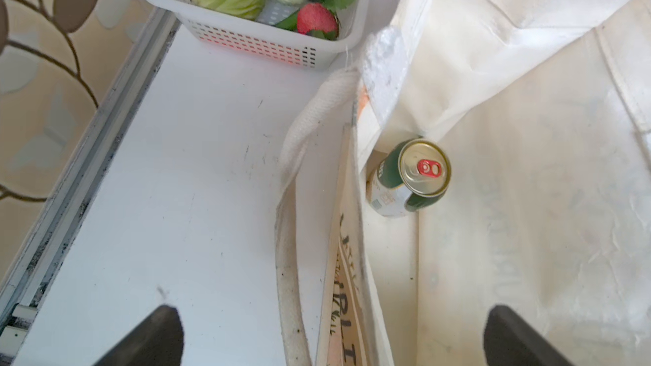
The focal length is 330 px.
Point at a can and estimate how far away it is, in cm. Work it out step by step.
Position in the image: (409, 179)
Edge pixels: (386, 157), (432, 203)
Size in the image = √((432 - 386)² + (203 - 157)²) = 65 px
True size ≈ 6.0 cm
Distance from the camera = focal length × true size / size in the image = 330 × 6.0 / 65 = 30.5 cm
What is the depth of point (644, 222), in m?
0.207
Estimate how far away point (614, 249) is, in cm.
22.4
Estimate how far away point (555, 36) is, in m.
0.205
